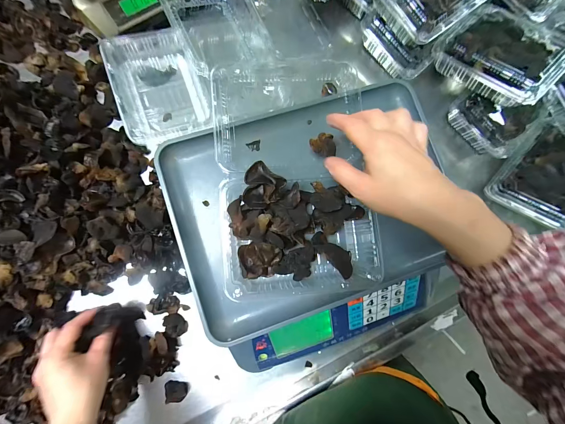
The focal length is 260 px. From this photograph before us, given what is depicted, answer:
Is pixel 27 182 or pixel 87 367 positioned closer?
pixel 87 367

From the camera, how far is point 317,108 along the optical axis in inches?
13.23

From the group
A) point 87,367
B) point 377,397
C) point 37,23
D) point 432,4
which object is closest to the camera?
point 87,367

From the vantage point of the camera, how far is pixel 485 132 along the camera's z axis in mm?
453

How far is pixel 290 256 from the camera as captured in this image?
285 mm

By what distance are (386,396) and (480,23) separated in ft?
2.005

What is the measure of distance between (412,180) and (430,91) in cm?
40.0

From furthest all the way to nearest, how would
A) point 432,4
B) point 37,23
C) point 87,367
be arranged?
point 37,23 > point 432,4 > point 87,367

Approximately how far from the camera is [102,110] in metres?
0.431

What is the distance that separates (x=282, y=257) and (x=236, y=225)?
6.6 centimetres

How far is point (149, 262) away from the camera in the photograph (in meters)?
0.383

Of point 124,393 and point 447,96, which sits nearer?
point 124,393

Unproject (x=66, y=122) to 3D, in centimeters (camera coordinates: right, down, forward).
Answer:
(-31.7, -13.1, 38.3)

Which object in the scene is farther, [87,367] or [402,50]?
[402,50]

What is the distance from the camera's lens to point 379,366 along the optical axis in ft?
1.299

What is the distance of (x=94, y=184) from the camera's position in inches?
15.82

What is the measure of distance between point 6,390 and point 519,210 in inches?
32.36

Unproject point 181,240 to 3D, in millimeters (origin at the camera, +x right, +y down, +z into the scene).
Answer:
(-113, 32, 290)

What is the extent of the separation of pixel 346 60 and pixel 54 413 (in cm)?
67.2

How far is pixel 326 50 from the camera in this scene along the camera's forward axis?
49.3 cm

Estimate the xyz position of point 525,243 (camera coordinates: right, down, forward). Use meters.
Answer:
(0.175, 0.023, 0.189)

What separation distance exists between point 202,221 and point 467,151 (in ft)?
1.635

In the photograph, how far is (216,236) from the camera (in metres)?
0.310
